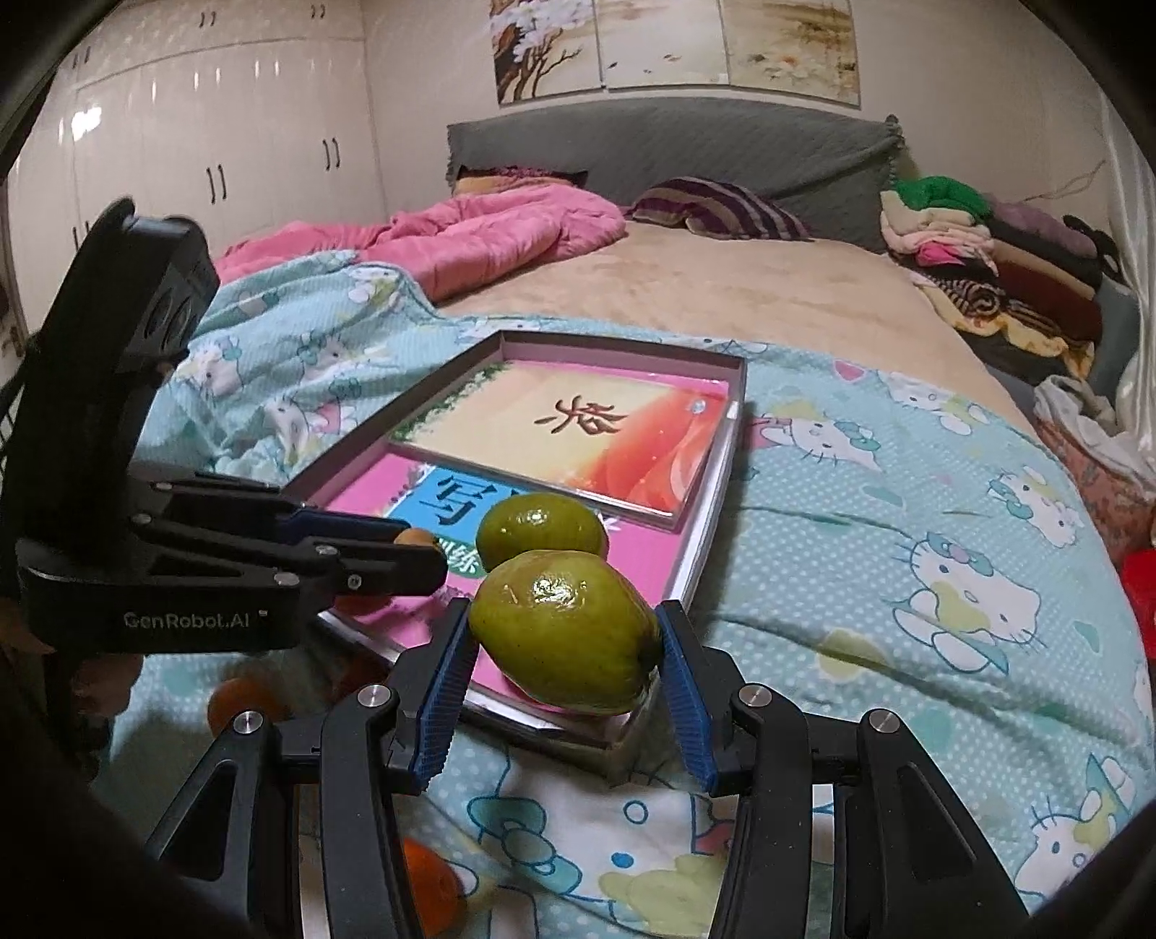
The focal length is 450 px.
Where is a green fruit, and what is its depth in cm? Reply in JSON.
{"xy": [560, 620], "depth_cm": 9.5}
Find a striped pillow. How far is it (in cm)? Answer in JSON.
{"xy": [716, 210], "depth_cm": 113.3}
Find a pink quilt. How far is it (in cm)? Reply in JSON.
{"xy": [455, 245], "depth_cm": 64.2}
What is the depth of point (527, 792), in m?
0.124
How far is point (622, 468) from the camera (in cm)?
24.9
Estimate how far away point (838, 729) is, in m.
0.066
